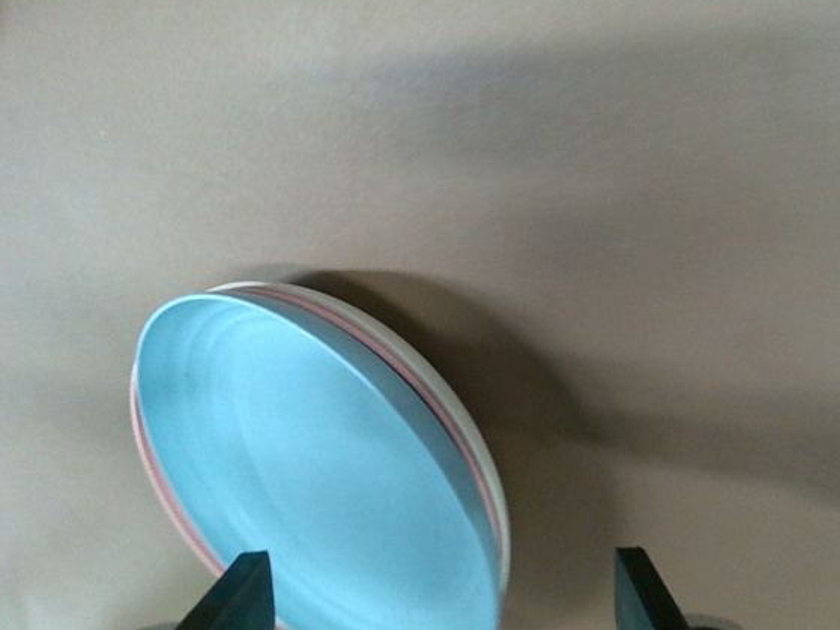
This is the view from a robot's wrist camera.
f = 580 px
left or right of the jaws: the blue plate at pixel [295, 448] left
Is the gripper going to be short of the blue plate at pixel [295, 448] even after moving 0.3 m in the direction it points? no
